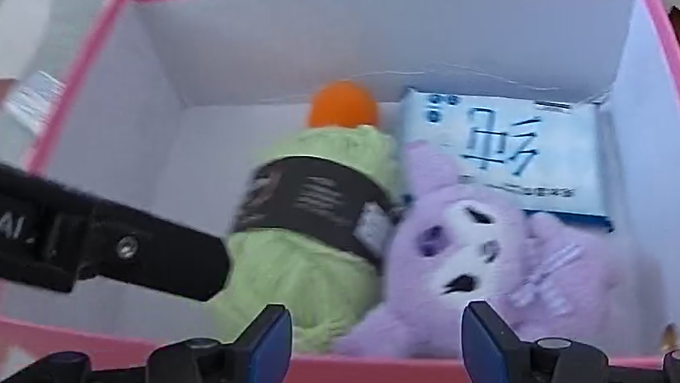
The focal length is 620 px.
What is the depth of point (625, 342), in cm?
27.0
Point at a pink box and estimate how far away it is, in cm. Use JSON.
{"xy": [193, 73], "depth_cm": 37.2}
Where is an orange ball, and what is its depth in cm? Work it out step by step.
Location: (340, 106)
Endpoints: (311, 104), (376, 104)
Size in the image = 376 - 311 = 65 px
Actual size: about 3.7 cm
Distance = focal length * actual size / size in the image = 620 * 3.7 / 65 = 35.3 cm
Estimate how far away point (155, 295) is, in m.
0.319
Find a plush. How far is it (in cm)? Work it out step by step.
Location: (463, 244)
Endpoints: (388, 251), (600, 326)
Size in the image = sqrt((600 - 388)^2 + (326 - 251)^2) = 225 px
Actual size: about 9.2 cm
Distance = focal length * actual size / size in the image = 620 * 9.2 / 225 = 25.4 cm
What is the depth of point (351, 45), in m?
0.343
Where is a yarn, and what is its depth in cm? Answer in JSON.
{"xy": [325, 289], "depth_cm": 24.4}
